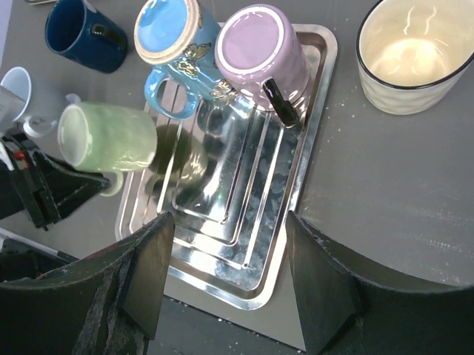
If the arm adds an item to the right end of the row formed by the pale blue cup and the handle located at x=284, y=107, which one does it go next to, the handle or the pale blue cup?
The handle.
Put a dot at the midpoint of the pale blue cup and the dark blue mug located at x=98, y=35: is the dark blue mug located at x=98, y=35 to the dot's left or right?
Left.
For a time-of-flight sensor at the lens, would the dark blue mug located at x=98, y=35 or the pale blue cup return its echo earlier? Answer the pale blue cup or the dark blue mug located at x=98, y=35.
The pale blue cup.
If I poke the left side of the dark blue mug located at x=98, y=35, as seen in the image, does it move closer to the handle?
Yes.
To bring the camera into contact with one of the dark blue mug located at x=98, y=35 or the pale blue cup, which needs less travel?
The pale blue cup.
